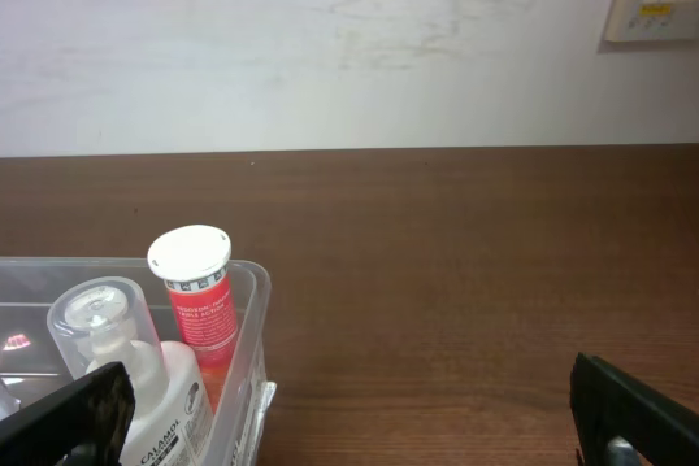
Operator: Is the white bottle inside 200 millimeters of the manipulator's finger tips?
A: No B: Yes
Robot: B
